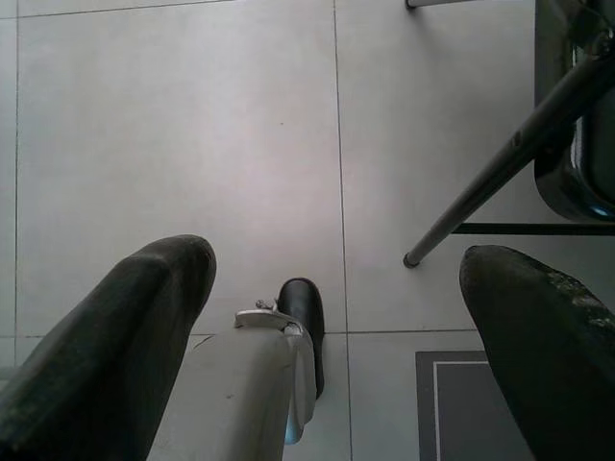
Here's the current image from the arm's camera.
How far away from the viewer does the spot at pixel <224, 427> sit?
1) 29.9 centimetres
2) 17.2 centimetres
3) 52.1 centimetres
2)
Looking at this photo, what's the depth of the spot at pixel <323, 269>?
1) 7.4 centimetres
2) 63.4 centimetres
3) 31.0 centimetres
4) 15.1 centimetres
2)
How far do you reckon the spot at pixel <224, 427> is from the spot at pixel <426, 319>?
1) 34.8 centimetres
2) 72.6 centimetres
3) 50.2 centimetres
3)
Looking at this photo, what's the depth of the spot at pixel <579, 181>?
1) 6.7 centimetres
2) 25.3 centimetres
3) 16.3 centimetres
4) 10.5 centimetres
2)
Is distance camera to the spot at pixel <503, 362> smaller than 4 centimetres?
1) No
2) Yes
1)
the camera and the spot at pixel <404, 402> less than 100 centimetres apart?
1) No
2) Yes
2)
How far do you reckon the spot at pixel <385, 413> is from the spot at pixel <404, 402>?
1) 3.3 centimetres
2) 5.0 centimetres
1)
